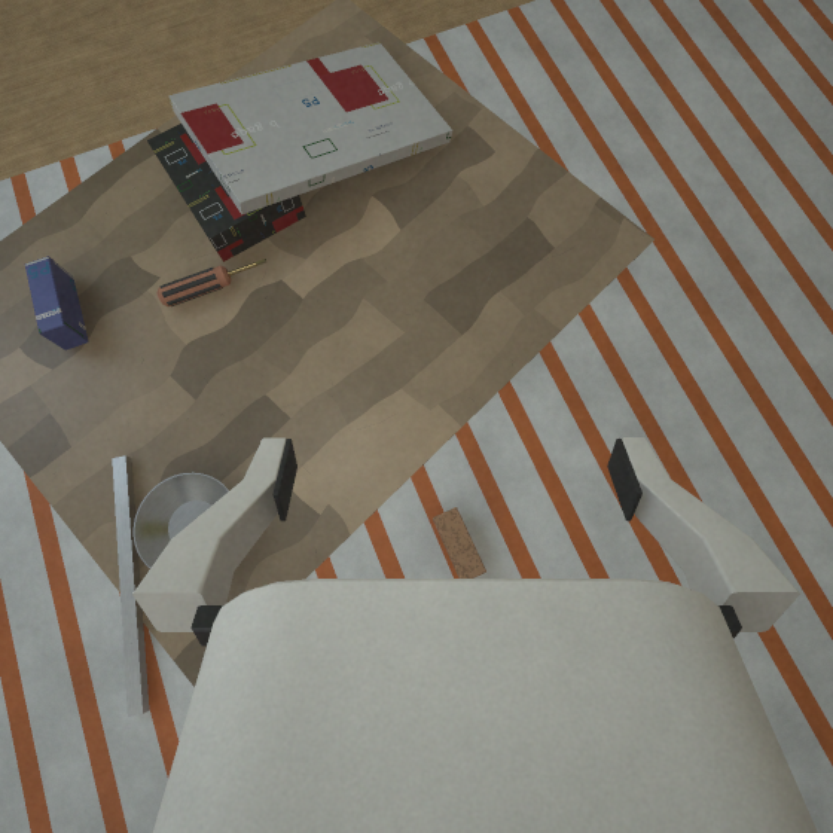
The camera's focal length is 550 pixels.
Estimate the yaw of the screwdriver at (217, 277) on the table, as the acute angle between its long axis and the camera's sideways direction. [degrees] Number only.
22
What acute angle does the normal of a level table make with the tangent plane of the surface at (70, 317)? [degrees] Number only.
0
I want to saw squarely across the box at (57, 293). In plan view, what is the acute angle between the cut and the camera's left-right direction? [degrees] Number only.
19
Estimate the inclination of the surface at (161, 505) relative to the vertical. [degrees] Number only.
51
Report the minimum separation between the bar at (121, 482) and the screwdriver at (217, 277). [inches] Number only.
5.5
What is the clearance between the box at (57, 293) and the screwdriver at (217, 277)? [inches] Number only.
2.9
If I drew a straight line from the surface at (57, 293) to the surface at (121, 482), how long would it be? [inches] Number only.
6.9
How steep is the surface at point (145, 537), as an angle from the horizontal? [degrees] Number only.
41
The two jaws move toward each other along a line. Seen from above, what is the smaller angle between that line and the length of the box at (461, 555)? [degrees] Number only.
66
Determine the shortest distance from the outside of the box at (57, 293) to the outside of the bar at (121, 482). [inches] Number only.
4.7
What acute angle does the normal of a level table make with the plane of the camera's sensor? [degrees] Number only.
74
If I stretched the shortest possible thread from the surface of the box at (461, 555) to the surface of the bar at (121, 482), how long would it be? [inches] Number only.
9.5
